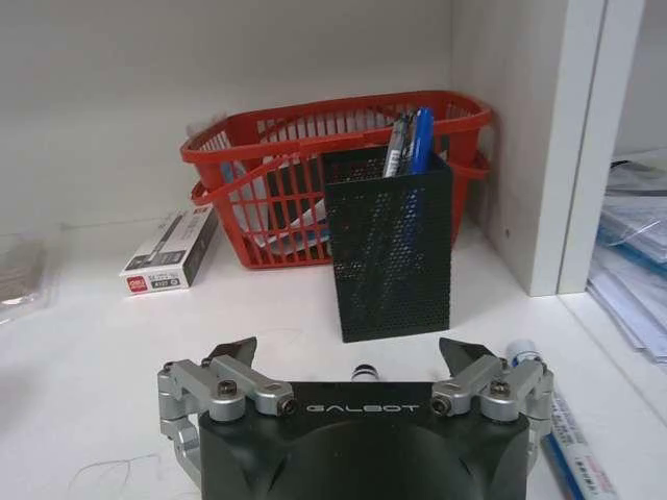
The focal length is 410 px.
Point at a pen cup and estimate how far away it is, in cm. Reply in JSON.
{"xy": [390, 223], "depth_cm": 23.4}
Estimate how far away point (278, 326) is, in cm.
29.8
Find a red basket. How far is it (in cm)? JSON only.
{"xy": [257, 164], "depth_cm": 31.4}
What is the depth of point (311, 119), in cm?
45.2
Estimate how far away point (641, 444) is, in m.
0.188
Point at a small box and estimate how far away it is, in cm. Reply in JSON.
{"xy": [165, 263], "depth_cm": 35.9}
